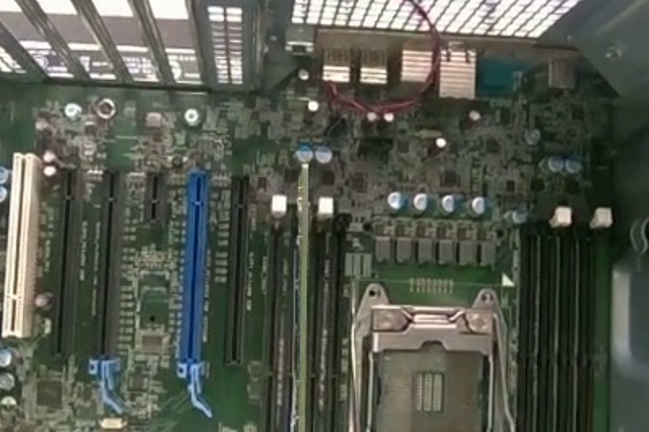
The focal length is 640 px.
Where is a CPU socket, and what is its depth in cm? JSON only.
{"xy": [429, 410], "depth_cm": 30.9}
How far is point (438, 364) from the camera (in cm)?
31.0
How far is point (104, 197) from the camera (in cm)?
30.4
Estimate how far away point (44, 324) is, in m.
0.307
